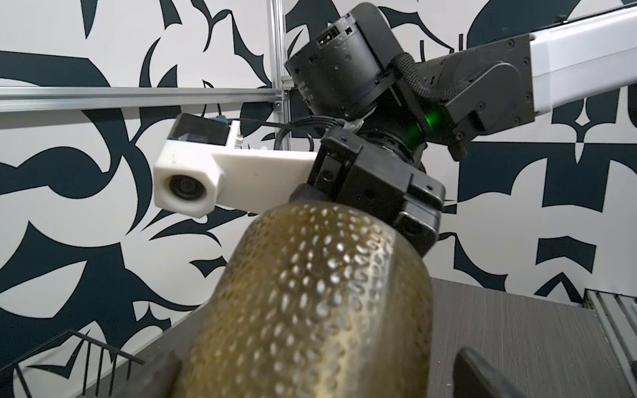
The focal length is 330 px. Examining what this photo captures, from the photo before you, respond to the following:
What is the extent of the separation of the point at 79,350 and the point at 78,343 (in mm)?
12

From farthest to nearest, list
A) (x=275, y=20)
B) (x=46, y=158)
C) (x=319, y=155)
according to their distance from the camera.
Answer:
(x=275, y=20), (x=46, y=158), (x=319, y=155)

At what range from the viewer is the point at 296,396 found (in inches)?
2.75

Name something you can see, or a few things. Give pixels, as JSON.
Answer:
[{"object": "amber glass", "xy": [303, 359]}]

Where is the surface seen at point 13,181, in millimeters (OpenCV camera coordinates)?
(-422, -23, 437)

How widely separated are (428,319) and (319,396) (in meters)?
0.041

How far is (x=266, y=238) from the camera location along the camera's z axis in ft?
0.315

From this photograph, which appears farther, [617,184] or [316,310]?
[617,184]

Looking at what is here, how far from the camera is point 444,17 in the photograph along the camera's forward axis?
718 mm

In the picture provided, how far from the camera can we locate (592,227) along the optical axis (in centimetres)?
68.6

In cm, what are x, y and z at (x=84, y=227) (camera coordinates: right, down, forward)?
(-38.4, 4.2, 52.5)

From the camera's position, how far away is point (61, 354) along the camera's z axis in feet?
1.663

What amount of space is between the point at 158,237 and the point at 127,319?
0.149 m

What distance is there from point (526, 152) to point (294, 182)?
0.712 m

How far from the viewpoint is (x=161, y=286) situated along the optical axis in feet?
2.183

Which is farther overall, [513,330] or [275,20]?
[275,20]

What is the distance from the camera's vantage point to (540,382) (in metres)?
0.497

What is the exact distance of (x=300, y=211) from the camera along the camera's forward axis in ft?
0.325
